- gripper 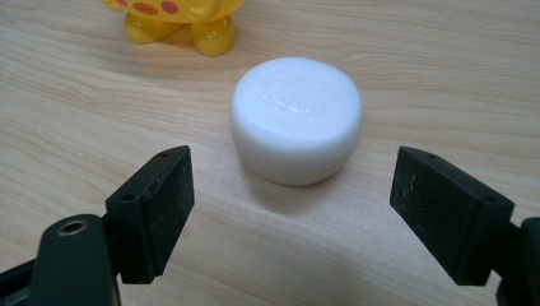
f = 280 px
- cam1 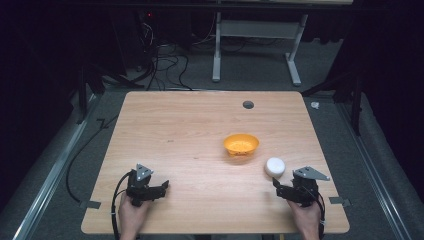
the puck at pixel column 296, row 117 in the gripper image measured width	0.06 metres.
